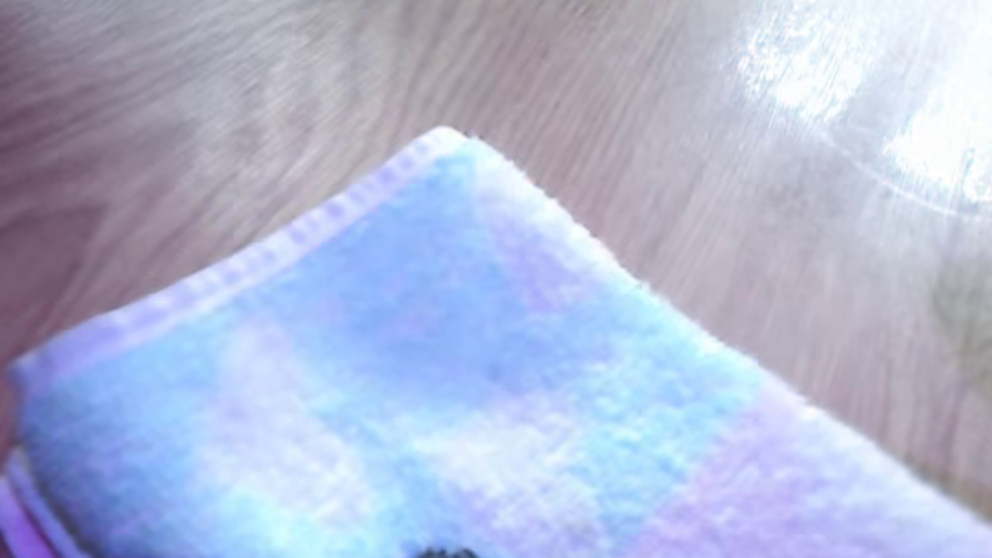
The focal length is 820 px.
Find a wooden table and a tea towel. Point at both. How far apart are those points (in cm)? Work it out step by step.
Wooden table: pixel (101, 115), depth: about 18.6 cm
Tea towel: pixel (445, 480), depth: about 14.8 cm
Gap in the image plane: about 10.9 cm
Depth gap = 18.6 - 14.8 = 3.8 cm
Distance = sqrt(gap in the image plane^2 + depth gap^2) = sqrt(10.9^2 + 3.8^2) = 11.5 cm
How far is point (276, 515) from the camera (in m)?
0.134
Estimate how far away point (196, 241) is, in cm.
17.2
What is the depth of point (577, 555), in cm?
14.5
